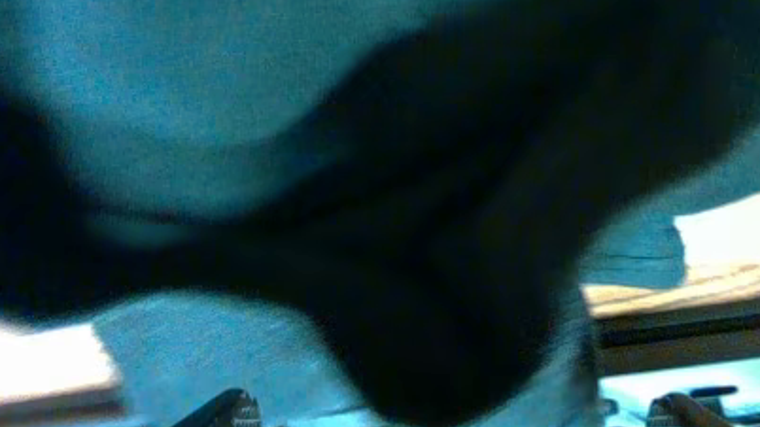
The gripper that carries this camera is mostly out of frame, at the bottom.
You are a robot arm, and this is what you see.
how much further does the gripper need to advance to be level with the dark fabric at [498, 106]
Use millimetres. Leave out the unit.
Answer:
85
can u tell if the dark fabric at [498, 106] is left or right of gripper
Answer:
right
